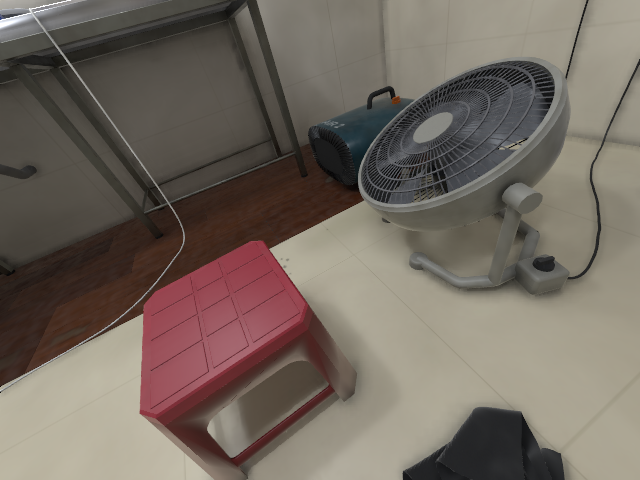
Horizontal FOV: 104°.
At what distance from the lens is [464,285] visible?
64.3 centimetres

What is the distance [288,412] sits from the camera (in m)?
0.541

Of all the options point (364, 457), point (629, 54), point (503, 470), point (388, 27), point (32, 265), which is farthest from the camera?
point (388, 27)

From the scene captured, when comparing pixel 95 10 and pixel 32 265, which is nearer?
pixel 95 10

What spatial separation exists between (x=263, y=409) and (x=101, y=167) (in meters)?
1.137

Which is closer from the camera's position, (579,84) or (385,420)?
(385,420)

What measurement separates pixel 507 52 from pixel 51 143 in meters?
2.206

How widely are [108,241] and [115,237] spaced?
0.037 m

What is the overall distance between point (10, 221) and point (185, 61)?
4.050 feet

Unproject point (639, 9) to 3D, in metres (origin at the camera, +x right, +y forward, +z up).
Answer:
(1.005, 0.792, 0.725)

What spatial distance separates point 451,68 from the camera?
1399mm

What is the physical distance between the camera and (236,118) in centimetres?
154.4

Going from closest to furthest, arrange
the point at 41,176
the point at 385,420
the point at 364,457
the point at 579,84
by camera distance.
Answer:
the point at 364,457 → the point at 385,420 → the point at 579,84 → the point at 41,176

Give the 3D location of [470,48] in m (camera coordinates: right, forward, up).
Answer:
(0.758, 1.268, 0.965)

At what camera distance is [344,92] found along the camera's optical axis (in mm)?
1763

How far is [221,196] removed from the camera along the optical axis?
4.868ft

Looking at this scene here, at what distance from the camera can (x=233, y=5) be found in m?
1.105

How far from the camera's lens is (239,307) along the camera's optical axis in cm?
43.9

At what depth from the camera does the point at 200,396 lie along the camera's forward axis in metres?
0.352

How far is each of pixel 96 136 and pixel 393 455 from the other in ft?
5.884

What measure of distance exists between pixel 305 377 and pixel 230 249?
0.640 metres

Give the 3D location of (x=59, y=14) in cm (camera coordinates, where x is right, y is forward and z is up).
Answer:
(-75.5, 73.0, 65.4)
